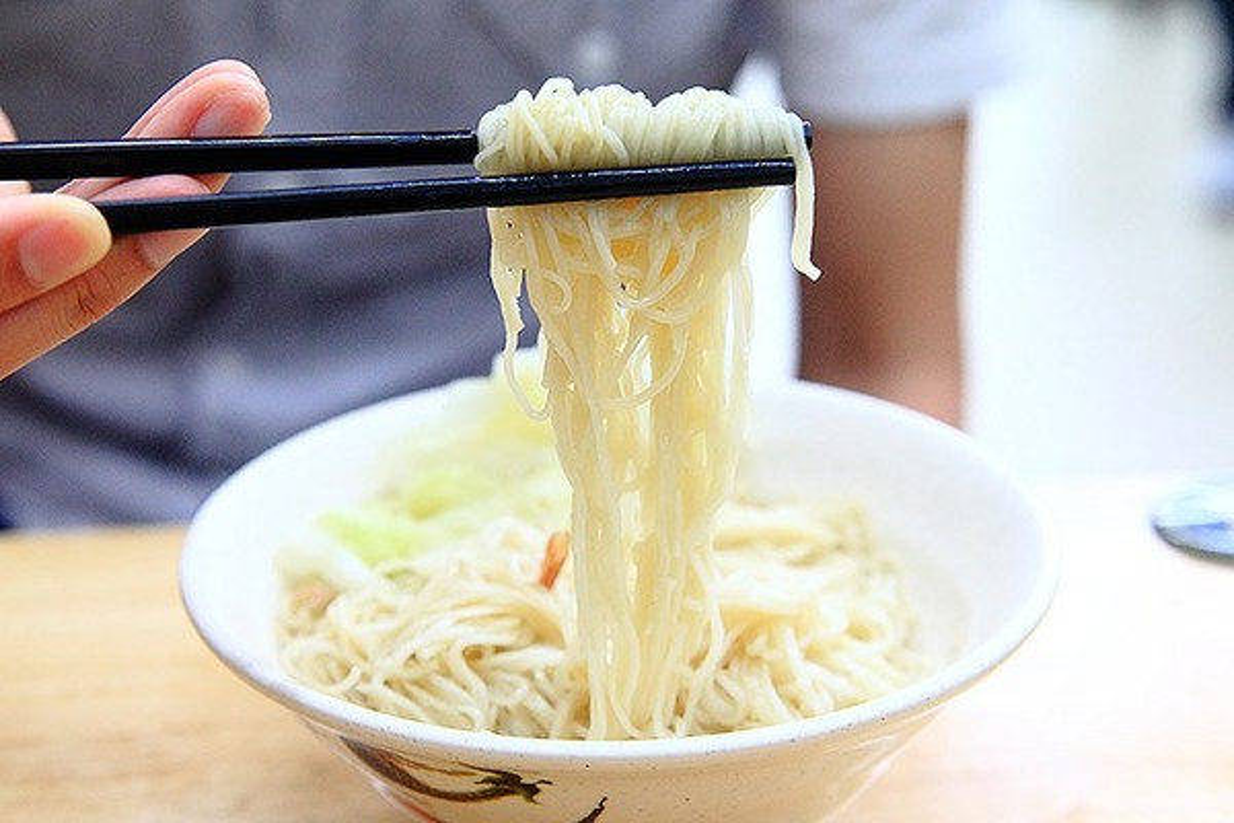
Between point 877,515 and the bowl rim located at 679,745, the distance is 18.4 centimetres.
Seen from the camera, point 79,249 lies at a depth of 44.2 centimetres.
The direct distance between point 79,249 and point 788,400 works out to 27.1 centimetres.
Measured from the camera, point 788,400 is 65.1 centimetres away.
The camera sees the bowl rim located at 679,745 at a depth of 46.1 centimetres.
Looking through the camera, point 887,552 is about 62.2 centimetres away.
